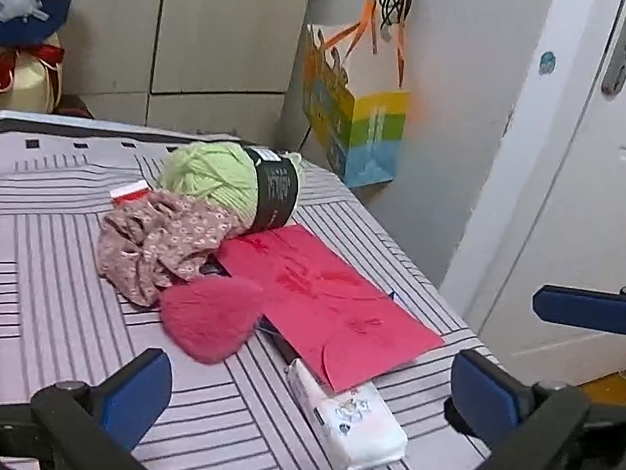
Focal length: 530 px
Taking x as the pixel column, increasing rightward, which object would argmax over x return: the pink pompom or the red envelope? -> the red envelope
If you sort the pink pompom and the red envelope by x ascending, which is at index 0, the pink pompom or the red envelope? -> the pink pompom
